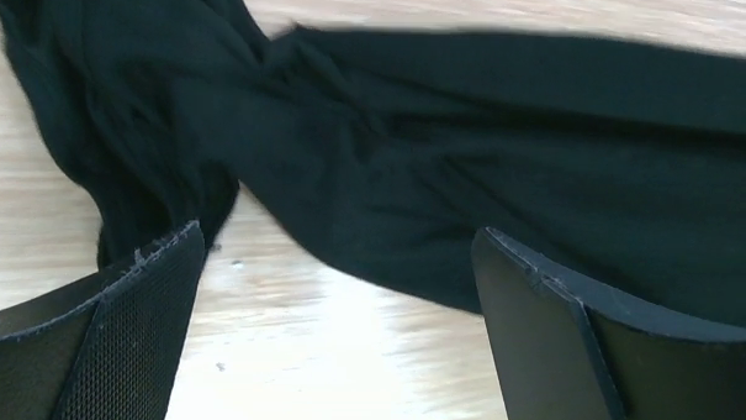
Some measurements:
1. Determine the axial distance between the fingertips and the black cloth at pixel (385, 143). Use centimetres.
13.1 centimetres
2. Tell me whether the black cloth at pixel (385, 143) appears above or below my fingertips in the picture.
above
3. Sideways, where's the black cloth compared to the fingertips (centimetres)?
right 2.5 centimetres
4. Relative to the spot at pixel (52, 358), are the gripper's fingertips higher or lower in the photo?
higher
